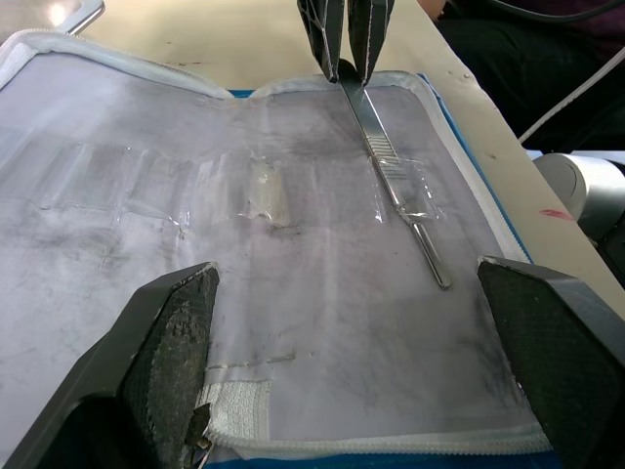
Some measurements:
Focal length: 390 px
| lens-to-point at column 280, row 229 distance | 12 cm. |
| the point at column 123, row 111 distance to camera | 15 cm. |
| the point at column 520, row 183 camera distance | 14 cm. |
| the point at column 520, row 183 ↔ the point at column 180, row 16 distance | 25 cm. |
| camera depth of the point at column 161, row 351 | 7 cm. |
